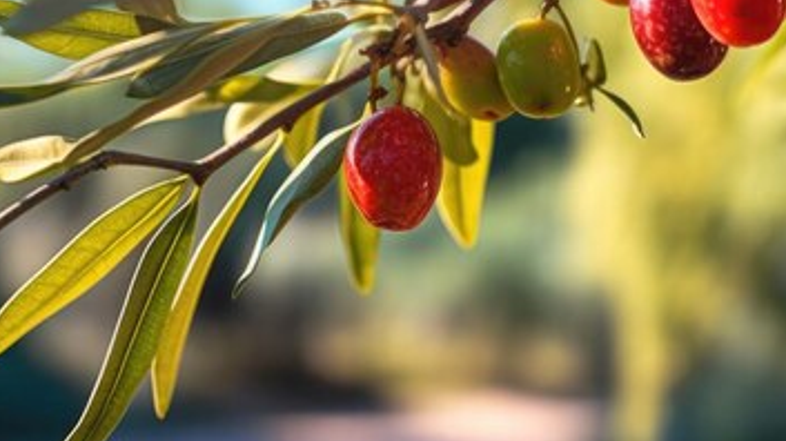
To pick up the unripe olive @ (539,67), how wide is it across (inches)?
0.7 in

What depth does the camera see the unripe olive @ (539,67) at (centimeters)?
47.1 cm

